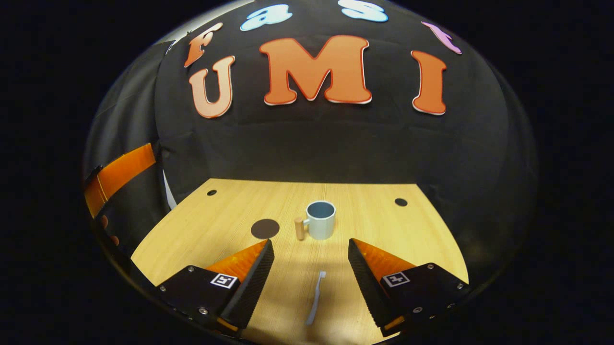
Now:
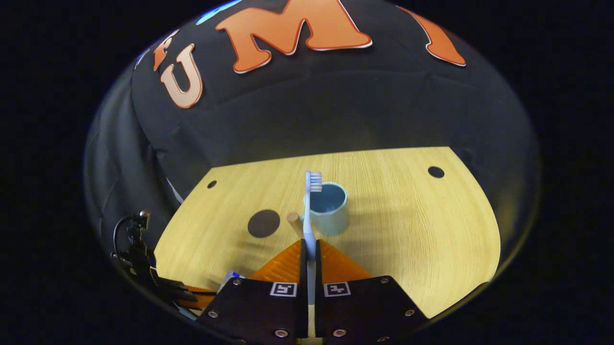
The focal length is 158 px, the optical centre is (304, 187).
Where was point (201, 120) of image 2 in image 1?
[216, 133]
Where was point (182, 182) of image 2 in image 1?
[178, 185]
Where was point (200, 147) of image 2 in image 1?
[206, 157]
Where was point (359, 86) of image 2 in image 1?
[353, 134]
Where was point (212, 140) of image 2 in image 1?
[222, 153]
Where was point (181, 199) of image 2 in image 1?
[174, 200]
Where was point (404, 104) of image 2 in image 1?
[384, 151]
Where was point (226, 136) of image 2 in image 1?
[236, 153]
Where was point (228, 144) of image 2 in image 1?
[236, 160]
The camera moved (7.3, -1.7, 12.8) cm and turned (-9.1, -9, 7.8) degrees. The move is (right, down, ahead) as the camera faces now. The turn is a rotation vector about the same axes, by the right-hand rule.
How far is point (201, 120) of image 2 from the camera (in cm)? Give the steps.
Match in image 1: (216, 133)
Lens distortion: too large to triangulate
Depth by eye ~ 48.9 cm
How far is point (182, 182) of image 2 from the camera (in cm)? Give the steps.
Match in image 1: (178, 185)
Lens distortion: too large to triangulate
Depth by eye ~ 70.3 cm
